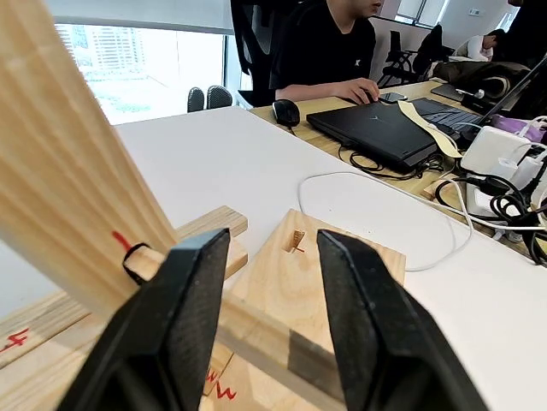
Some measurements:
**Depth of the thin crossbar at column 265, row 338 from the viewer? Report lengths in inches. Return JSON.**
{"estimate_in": 3.7}

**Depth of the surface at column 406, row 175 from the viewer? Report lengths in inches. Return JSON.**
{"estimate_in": 16.5}

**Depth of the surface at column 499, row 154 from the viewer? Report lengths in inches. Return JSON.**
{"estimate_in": 16.5}

